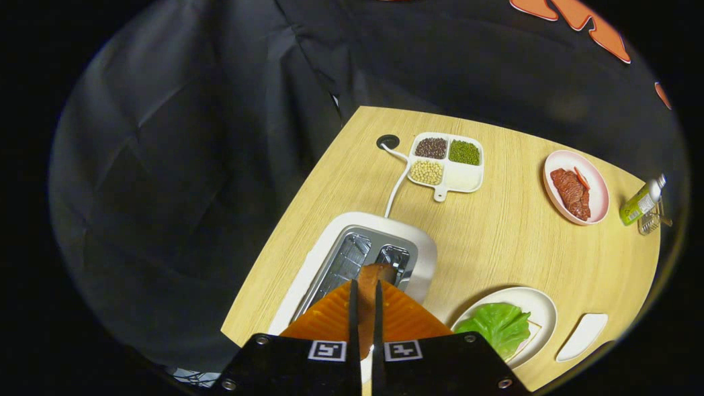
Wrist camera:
Straight-line distance, the surface at (538, 228) to the surface at (372, 31) in mm? Digits only.
781

How far is the bread slice located at (377, 276) away from the toaster located at (425, 251) in mm? Digits only.
70

Say which is more distant from the camera: the toaster located at (425, 251) or the bread slice located at (377, 276).
toaster

